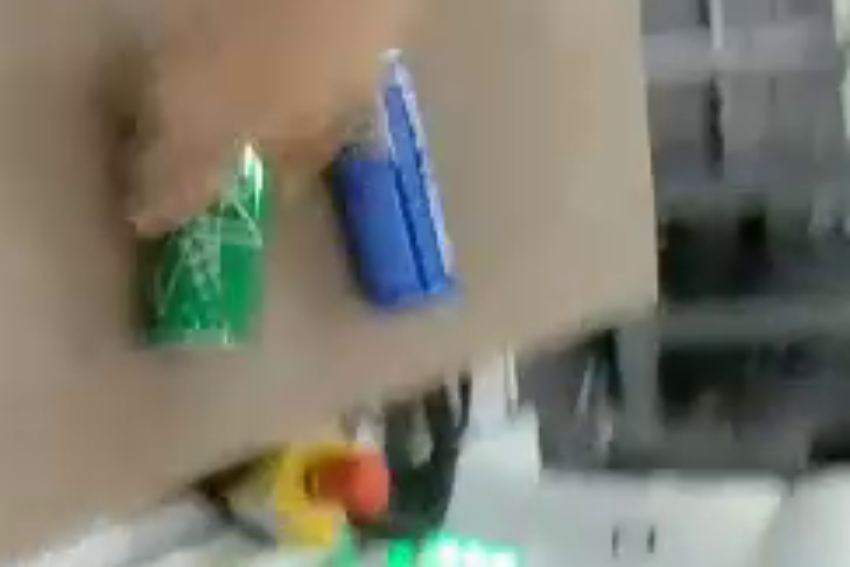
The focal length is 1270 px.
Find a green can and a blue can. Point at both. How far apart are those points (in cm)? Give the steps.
Green can: at (204, 271), depth ≈ 55.2 cm
Blue can: at (383, 176), depth ≈ 66.9 cm
Gap across the image ≈ 8.7 cm
Depth gap = 66.9 − 55.2 = 11.7 cm
Total distance = √(gap across the image² + depth gap²) = √(8.7² + 11.7²) = 14.6 cm
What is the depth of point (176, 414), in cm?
58.5
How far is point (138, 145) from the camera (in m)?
0.554
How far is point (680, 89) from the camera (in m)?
3.465
